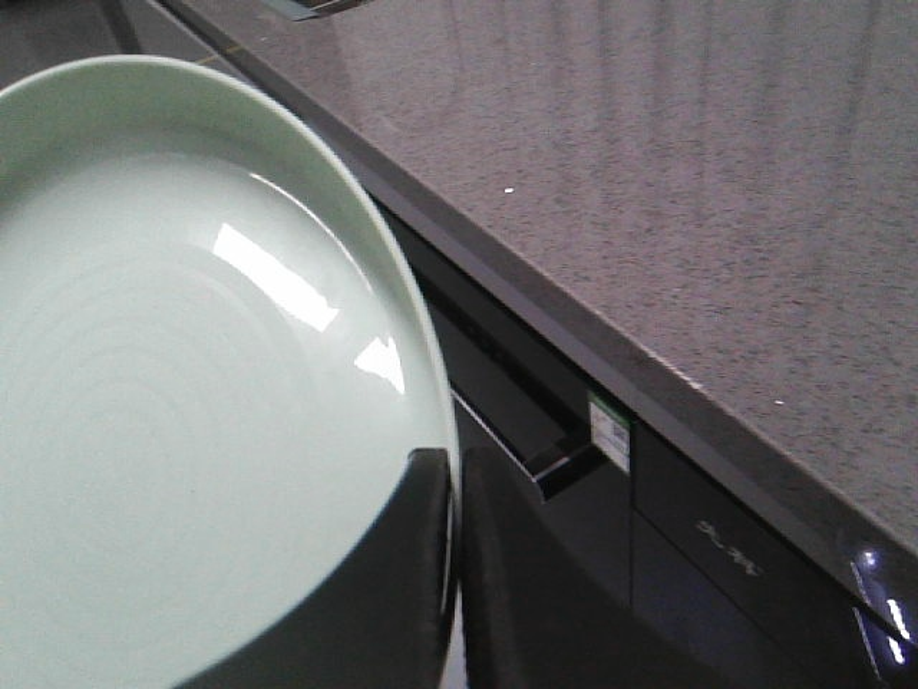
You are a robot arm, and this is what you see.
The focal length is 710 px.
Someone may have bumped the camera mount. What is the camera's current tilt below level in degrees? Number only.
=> 42
